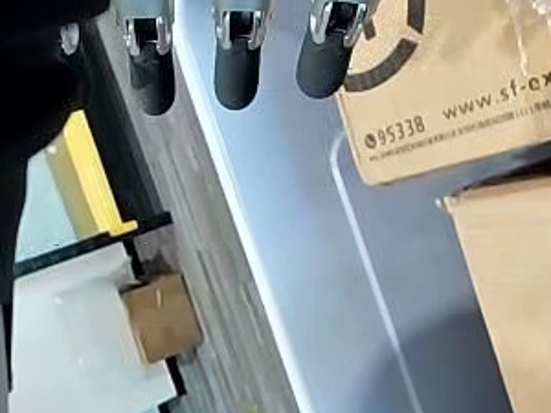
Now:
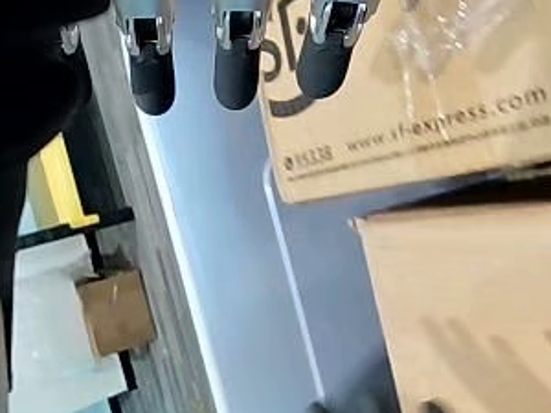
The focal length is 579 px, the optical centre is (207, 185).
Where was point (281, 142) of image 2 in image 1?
[360, 118]
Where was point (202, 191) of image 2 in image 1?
[270, 179]
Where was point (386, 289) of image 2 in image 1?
[484, 270]
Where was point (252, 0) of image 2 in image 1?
on the gripper
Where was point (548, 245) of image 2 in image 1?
out of view
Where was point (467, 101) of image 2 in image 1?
out of view
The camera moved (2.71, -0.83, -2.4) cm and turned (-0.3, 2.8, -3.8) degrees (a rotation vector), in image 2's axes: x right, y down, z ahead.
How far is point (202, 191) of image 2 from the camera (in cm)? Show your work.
Match in image 1: (270, 179)
Lens distortion: small
Without the rotation = (270, 179) rotated by (0.3, -2.8, 3.8) degrees = (242, 179)
Shift in x = 242 - 202 = 40 px
Pixels from centre = 242 - 207 = 35 px
Depth = (focal length * move right - pixels from centre * move ahead) / shift = (579 * 2.71 - 35 * (-2.4)) / 40 = (1569.09 - (-84)) / 40 = 1653.09 / 40 = 41.3 cm
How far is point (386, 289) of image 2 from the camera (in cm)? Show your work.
Match in image 1: (484, 270)
Lens distortion: small
Without the rotation = (484, 270) rotated by (0.3, -2.8, 3.8) degrees = (444, 282)
Shift in x = 444 - 386 = 58 px
Pixels from centre = 444 - 207 = 237 px
Depth = (focal length * move right - pixels from centre * move ahead) / shift = (579 * 2.71 - 237 * (-2.4)) / 58 = (1569.09 - (-568.8)) / 58 = 2137.89 / 58 = 36.9 cm
